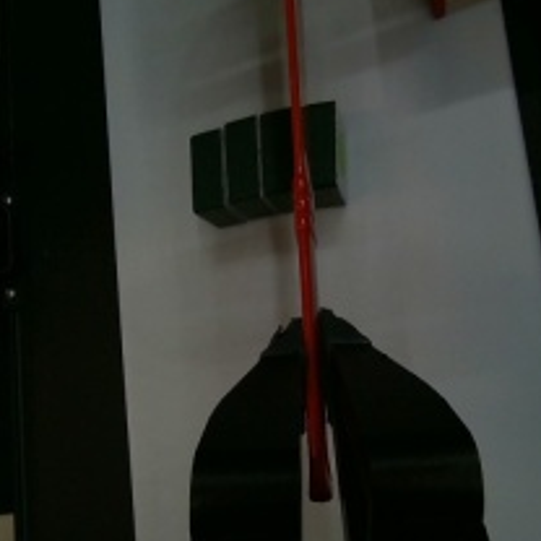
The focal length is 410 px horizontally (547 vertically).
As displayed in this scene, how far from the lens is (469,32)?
0.223m

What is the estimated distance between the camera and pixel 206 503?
0.070m

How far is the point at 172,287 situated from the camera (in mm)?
273

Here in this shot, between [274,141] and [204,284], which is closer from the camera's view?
[274,141]

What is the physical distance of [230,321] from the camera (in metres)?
0.259

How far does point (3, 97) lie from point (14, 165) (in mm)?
42

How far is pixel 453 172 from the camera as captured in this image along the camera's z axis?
0.223 metres

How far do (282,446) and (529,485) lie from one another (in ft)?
0.620

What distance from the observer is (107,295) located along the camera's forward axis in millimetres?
289

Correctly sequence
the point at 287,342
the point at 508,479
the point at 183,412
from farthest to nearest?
1. the point at 183,412
2. the point at 508,479
3. the point at 287,342

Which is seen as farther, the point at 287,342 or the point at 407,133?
the point at 407,133

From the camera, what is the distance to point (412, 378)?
0.093 m

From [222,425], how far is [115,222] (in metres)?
0.236

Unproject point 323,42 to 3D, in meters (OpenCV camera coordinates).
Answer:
(0.033, -0.104, 0.251)

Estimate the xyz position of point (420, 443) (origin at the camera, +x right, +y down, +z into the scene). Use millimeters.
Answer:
(27, 24, 72)

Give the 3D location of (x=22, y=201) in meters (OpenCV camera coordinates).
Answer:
(-0.189, -0.039, 0.318)

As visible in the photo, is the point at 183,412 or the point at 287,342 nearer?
the point at 287,342

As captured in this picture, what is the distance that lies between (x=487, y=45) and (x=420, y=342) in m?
0.128

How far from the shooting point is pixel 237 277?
0.259 metres

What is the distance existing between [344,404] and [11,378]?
305 millimetres

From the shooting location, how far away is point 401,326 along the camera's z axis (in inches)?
8.89

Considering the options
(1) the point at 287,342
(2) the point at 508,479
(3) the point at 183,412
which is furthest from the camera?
(3) the point at 183,412

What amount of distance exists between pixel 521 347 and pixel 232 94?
0.204 meters
